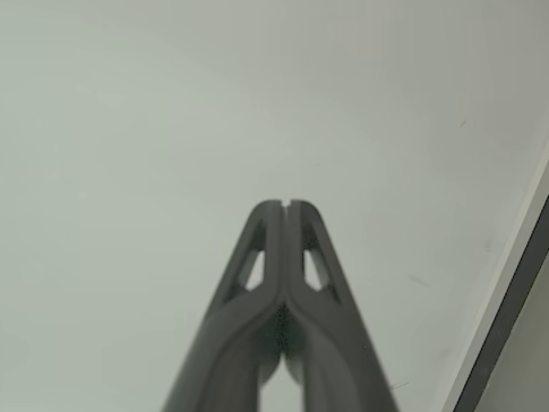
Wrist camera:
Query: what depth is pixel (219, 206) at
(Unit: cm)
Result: 76.5 cm.
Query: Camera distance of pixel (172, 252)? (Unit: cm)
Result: 80.8 cm.
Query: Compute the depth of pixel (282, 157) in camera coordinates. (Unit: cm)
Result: 72.3 cm.
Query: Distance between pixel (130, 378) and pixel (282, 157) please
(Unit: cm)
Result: 50.2 cm.
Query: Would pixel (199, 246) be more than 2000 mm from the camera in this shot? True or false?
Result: False.
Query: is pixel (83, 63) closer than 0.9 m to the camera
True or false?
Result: True.
